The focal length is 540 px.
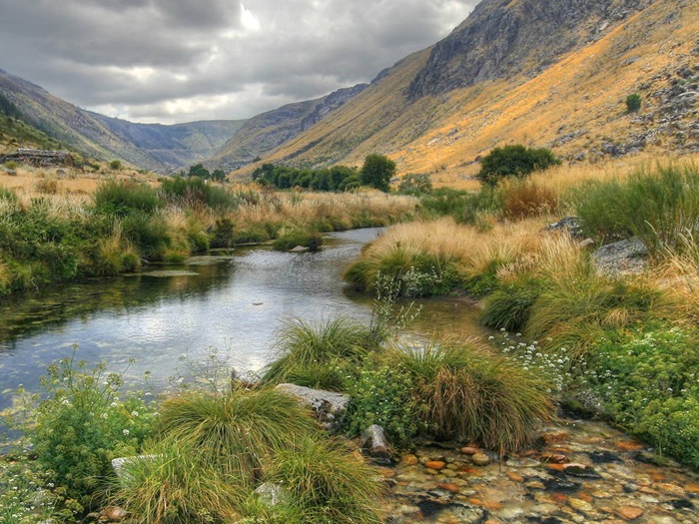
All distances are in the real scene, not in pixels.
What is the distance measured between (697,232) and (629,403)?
4.63 m

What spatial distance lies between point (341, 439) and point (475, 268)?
25.6 feet

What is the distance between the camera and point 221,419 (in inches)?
165

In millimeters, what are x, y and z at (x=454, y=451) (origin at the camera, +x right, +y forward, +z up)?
(858, 4871, -1643)

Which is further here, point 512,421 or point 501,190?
point 501,190

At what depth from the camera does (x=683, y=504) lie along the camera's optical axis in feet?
13.2

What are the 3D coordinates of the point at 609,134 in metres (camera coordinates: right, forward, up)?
(29.45, 68.97, 14.86)

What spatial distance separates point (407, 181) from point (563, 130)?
34145mm

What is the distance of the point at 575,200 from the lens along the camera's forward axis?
13.7 m

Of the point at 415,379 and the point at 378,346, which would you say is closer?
the point at 415,379

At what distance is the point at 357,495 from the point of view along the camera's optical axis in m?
3.43

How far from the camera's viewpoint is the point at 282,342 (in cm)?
693

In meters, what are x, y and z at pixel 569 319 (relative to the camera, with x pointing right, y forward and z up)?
(2.70, 7.41, -0.74)

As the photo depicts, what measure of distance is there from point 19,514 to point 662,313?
684cm

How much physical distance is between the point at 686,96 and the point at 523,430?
2821 inches

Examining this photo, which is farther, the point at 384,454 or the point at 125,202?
the point at 125,202

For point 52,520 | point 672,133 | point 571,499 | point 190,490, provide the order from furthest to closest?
point 672,133 > point 571,499 > point 190,490 > point 52,520

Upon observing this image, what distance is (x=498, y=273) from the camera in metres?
10.7

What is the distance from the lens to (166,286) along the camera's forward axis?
38.8 ft

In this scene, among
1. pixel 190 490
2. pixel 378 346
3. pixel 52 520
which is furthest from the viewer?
pixel 378 346

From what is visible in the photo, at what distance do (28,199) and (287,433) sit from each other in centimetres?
1392

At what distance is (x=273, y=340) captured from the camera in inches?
312

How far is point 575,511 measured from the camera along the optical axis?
3.91 metres
